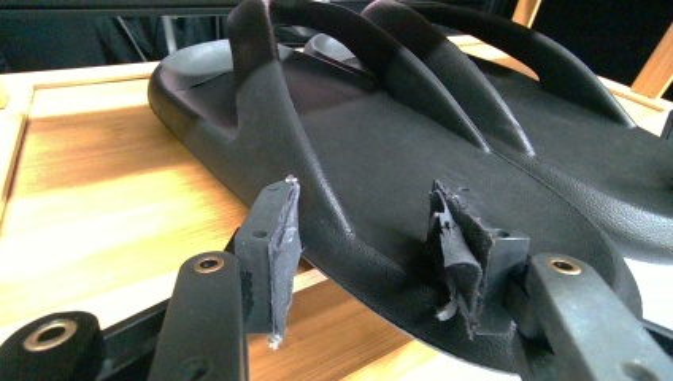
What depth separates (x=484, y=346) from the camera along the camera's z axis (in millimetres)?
80

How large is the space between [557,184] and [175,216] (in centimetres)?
17.3

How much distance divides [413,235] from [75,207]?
0.139 metres

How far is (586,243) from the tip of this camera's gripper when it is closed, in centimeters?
7.4

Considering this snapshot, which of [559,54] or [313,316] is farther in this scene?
[313,316]

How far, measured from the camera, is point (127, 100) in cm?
22.0

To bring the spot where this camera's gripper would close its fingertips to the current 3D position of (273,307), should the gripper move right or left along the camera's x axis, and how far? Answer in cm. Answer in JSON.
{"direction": "left", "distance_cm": 2.3}

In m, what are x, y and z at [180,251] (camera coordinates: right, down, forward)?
(-0.060, 0.023, 0.131)

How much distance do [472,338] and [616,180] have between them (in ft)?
0.436

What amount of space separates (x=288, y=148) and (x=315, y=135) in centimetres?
5.4

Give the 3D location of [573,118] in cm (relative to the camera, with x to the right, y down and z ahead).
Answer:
(14.0, -4.3, 20.2)

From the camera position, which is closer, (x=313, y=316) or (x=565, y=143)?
(x=565, y=143)

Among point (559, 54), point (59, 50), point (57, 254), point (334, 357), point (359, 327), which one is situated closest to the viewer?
point (57, 254)

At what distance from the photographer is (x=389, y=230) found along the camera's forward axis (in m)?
0.112

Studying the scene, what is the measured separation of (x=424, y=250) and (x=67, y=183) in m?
0.159

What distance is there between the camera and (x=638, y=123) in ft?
0.849

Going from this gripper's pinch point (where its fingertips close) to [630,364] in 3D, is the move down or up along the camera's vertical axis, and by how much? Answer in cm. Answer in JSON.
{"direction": "down", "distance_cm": 1.6}

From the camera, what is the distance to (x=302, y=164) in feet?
0.384

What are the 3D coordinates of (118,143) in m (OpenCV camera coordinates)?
(-0.116, -0.025, 0.182)

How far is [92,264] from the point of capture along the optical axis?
0.404 ft

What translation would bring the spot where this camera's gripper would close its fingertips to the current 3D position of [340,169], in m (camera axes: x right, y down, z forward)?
(-0.008, -0.017, 0.041)

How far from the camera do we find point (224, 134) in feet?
0.525

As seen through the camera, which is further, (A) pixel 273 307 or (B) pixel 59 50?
(B) pixel 59 50

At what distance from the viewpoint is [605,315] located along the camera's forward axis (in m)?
0.054

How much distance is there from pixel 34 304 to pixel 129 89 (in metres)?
0.166

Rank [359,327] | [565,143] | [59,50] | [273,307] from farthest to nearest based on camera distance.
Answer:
[59,50], [359,327], [565,143], [273,307]

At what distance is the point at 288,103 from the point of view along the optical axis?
135mm
